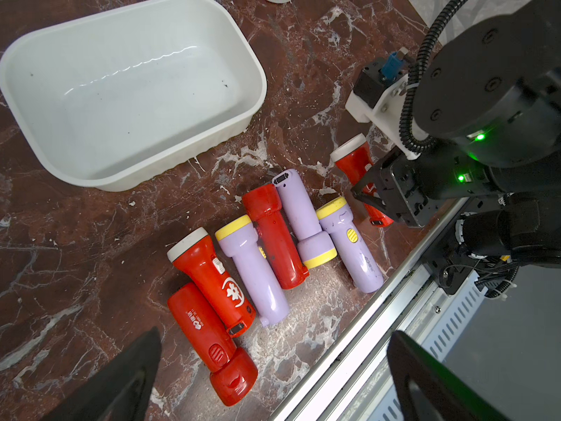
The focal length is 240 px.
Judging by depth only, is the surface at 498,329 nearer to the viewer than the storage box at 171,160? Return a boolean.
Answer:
False
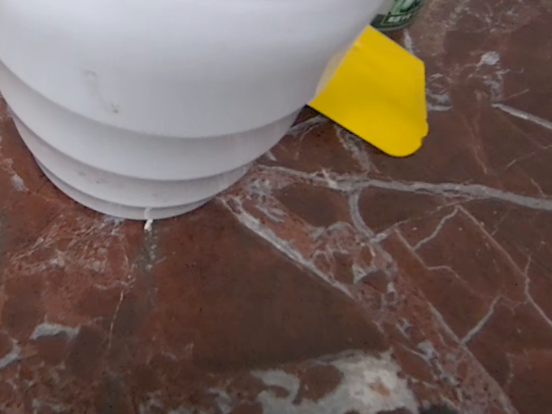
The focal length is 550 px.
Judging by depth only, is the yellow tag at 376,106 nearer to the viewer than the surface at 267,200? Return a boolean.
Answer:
False
